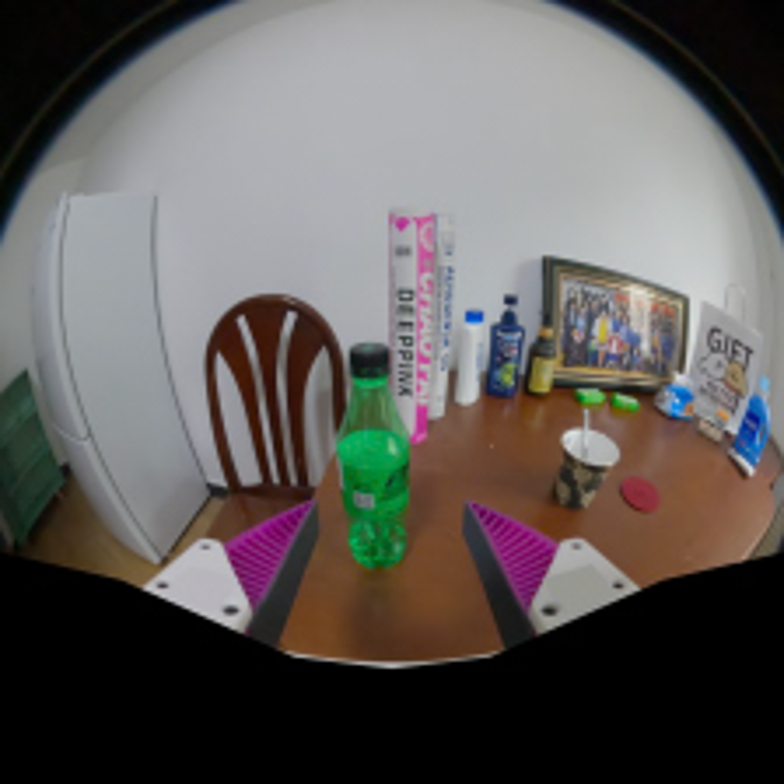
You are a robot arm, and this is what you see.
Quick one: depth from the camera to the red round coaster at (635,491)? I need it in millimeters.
371 mm
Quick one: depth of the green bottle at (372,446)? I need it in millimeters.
240 mm
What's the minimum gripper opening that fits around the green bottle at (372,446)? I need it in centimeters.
5.7 cm
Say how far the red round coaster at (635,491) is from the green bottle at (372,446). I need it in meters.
0.466 m
